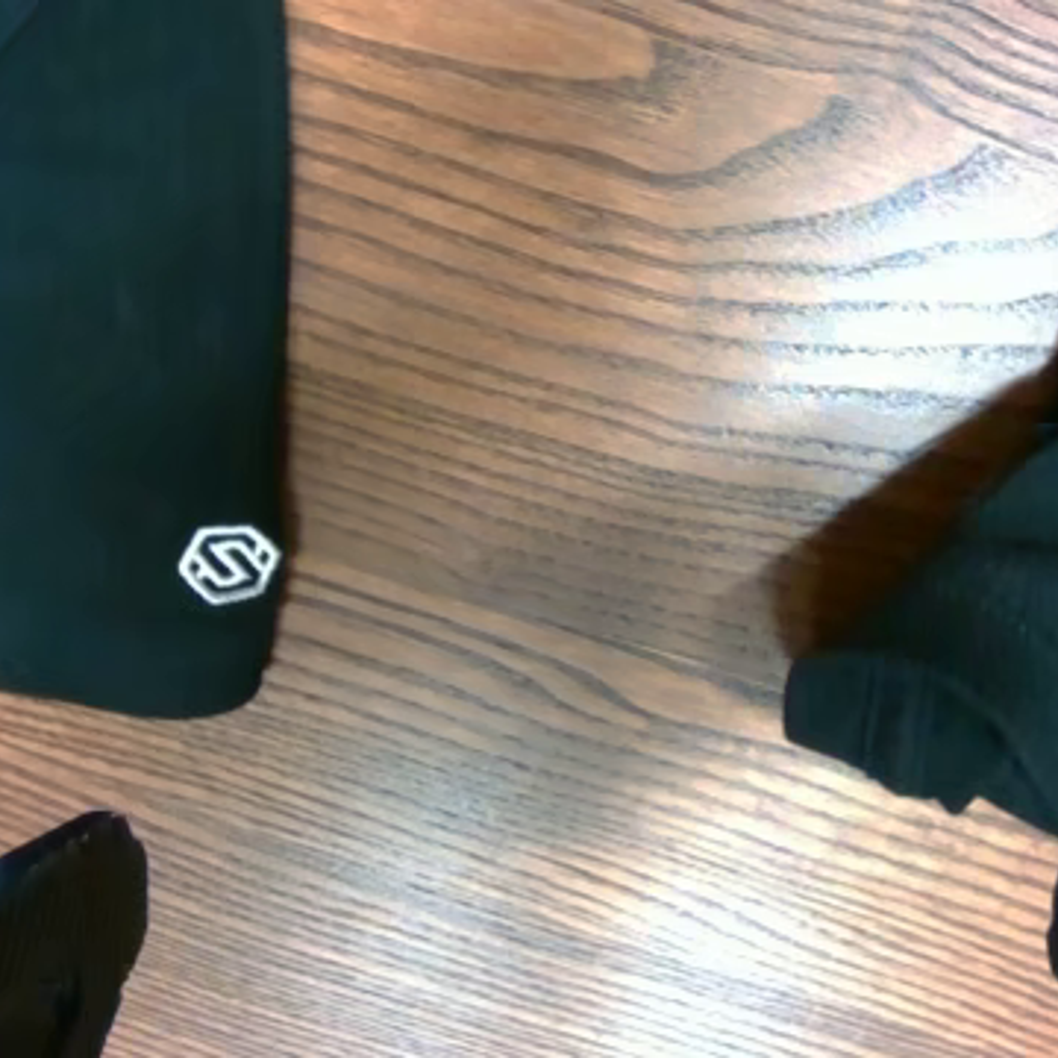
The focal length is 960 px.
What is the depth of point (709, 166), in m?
0.190
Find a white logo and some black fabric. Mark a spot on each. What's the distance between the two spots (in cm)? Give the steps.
White logo: at (227, 568), depth ≈ 20.0 cm
Black fabric: at (110, 98), depth ≈ 18.9 cm
Offset across the image ≈ 9.6 cm
Depth offset = 20.0 − 18.9 = 1.1 cm
Straight-line distance = √(offset across the image² + depth offset²) = √(9.6² + 1.1²) = 9.7 cm
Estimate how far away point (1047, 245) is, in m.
0.189
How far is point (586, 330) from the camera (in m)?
0.198
